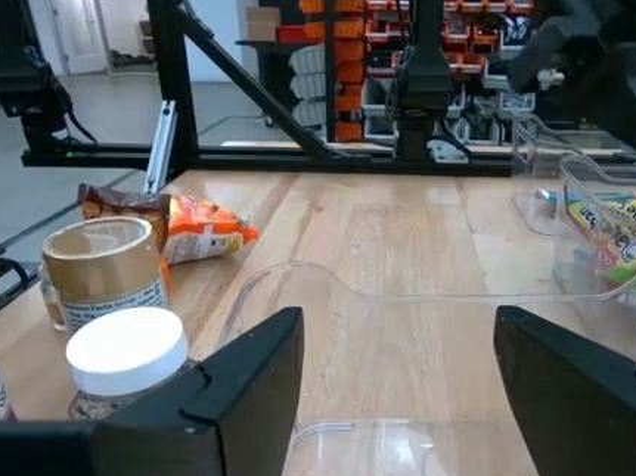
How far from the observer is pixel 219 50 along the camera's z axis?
707mm

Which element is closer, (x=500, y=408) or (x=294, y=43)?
(x=500, y=408)

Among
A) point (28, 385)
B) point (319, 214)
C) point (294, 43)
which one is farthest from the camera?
point (294, 43)

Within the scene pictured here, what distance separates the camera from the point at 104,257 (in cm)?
26.4

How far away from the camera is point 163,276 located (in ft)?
1.008

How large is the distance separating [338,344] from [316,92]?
2.686m

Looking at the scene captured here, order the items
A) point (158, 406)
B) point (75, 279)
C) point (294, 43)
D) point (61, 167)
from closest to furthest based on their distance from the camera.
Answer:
1. point (158, 406)
2. point (75, 279)
3. point (61, 167)
4. point (294, 43)

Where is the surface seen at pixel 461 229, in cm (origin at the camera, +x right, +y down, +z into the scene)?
(16.9, -1.0, 55.0)

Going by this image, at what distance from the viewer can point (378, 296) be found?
1.398ft

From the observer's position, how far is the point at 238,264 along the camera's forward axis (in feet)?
1.612

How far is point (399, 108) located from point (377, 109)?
1.846m

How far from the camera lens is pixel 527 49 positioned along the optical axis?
0.986 ft

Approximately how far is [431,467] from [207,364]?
0.232 m

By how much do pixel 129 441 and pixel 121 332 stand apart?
0.183 metres

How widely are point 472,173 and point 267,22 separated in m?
2.972

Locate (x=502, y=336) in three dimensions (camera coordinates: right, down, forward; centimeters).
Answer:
(4.0, 2.1, 9.9)

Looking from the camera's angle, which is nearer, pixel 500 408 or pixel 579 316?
pixel 500 408

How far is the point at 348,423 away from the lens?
0.295m

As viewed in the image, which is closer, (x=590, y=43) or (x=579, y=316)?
(x=590, y=43)

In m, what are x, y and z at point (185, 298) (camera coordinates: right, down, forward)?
(-0.118, 0.054, 0.436)

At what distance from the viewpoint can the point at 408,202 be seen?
0.635 m

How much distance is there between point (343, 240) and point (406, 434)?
275 millimetres

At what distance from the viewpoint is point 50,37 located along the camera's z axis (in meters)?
4.508
